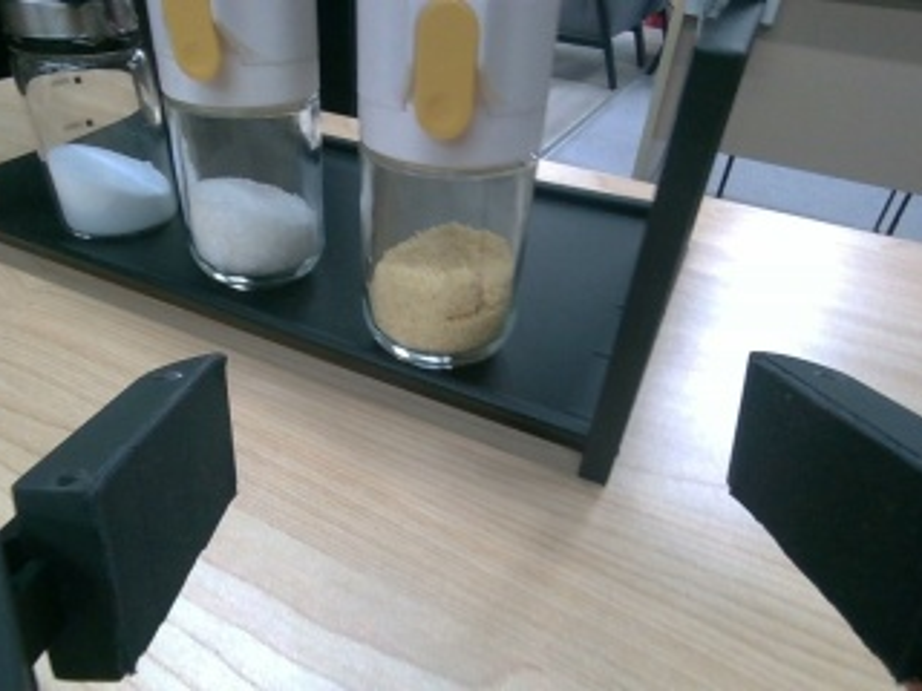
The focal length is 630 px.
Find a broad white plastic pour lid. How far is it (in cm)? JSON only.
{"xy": [254, 73], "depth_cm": 21.7}
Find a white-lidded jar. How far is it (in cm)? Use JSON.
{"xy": [456, 56], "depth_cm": 15.7}
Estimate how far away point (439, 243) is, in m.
0.202
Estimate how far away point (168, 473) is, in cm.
7.7
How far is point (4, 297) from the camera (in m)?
0.288
